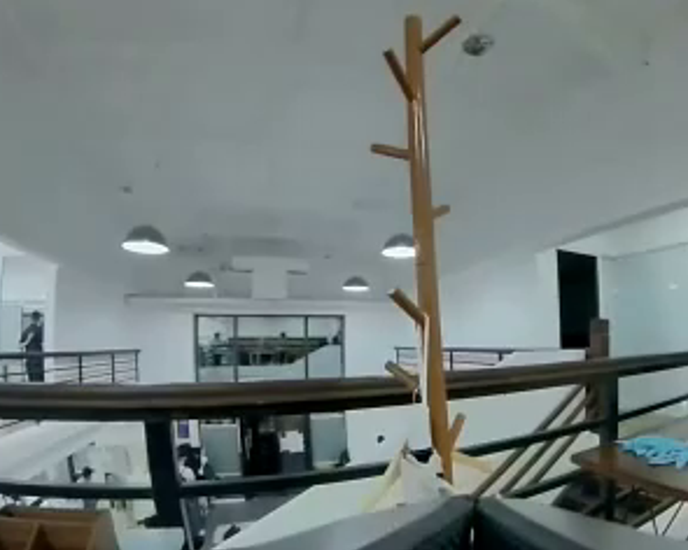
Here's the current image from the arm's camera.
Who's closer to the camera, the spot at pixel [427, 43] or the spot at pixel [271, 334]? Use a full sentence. The nearer to the camera, of the spot at pixel [427, 43] and the spot at pixel [271, 334], is the spot at pixel [427, 43].
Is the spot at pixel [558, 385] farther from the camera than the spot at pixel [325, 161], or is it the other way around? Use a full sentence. Between the spot at pixel [558, 385] and the spot at pixel [325, 161], the more distant from the lens is the spot at pixel [325, 161].
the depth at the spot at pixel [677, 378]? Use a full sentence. Relative to the camera, the spot at pixel [677, 378] sits at a depth of 2.84 meters.
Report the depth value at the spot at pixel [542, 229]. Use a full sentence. The range from the camera to the spot at pixel [542, 229] is 3.51 meters.
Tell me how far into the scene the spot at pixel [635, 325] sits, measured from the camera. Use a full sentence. The photo places the spot at pixel [635, 325] at a depth of 3.78 meters.
